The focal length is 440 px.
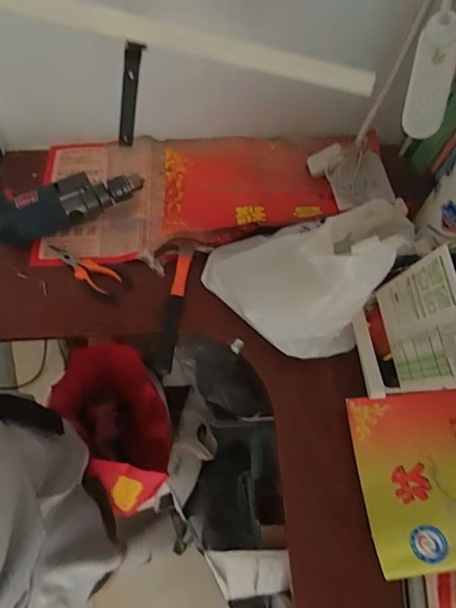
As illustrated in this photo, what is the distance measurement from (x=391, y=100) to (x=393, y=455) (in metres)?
0.597

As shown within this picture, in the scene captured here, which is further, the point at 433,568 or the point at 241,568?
the point at 241,568

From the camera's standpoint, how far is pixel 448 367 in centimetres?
47.8

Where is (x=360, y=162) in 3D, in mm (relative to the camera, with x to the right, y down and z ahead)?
(238, -255, 781)

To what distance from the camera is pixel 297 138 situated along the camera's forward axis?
86.4 centimetres

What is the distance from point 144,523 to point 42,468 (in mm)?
823

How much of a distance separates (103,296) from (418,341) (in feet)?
1.587

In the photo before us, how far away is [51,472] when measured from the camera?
512 millimetres

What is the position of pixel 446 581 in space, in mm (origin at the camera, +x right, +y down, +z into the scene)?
(263, 335, 525)

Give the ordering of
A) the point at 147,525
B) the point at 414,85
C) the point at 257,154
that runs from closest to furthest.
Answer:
the point at 414,85
the point at 257,154
the point at 147,525

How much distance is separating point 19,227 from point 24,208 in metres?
0.032

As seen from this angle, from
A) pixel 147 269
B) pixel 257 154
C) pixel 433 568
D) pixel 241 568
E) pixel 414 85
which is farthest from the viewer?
pixel 241 568

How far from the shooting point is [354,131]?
84.5 centimetres

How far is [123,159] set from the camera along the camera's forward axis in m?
0.845

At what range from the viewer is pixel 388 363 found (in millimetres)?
634

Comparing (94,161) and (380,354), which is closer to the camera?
(380,354)

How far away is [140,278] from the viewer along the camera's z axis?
2.399ft

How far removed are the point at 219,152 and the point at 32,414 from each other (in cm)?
57.4

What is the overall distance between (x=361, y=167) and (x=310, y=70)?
18.26 inches

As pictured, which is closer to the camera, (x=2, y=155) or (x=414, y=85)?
(x=414, y=85)

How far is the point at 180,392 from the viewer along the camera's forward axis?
129.7 centimetres

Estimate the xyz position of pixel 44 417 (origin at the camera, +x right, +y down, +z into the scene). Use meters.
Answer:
(-0.241, 0.150, 0.573)

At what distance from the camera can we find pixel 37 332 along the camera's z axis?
70.6 centimetres
